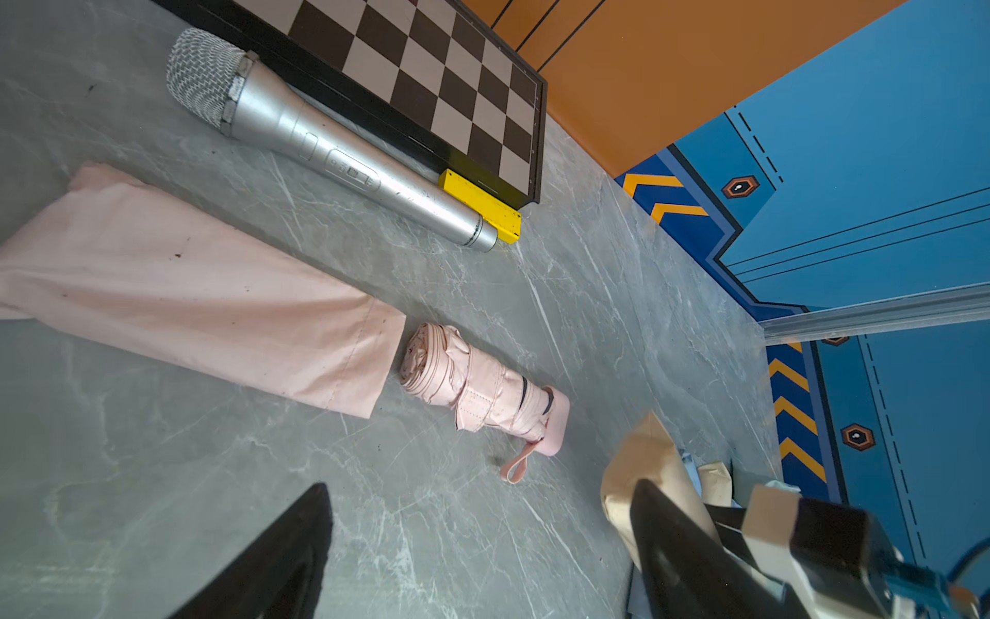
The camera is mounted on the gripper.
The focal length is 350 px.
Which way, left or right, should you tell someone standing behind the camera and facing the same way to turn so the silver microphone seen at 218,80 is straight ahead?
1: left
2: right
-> 1
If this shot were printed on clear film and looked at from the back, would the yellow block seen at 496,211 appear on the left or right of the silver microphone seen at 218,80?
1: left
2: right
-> 1
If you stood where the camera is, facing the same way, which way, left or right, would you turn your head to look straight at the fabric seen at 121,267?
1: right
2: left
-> 2
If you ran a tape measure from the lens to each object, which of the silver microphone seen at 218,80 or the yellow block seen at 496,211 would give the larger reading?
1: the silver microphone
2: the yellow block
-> 2
